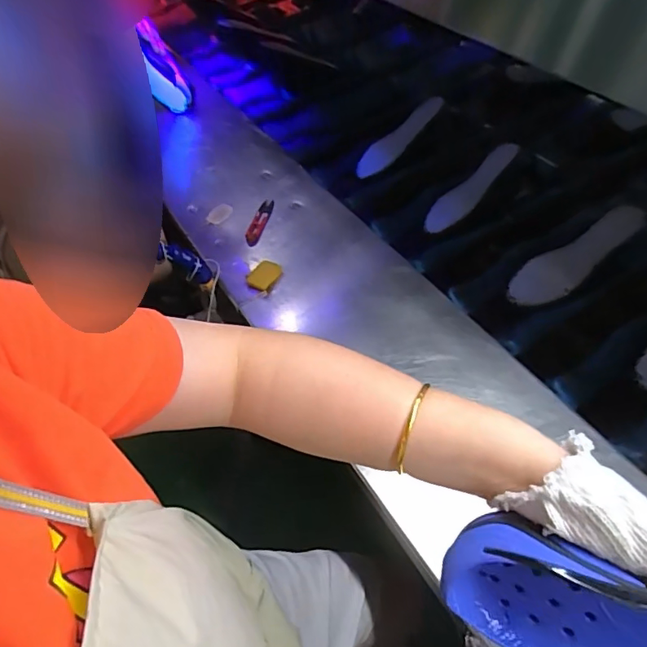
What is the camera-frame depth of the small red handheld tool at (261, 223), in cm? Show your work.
Opposite edges: (271, 199), (249, 246)
True size across the line of sight ≈ 8.3 cm
Size in the image = √((271 - 249)² + (246 - 199)²) = 52 px
Focal length ≈ 510 px
Distance = focal length · true size / size in the image = 510 · 8.3 / 52 = 81.4 cm
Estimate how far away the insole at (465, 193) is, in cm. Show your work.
Opposite edges: (425, 231), (519, 147)
True size across the line of sight ≈ 20.7 cm
Size in the image = √((519 - 425)² + (231 - 147)²) = 126 px
Distance = focal length · true size / size in the image = 510 · 20.7 / 126 = 83.8 cm
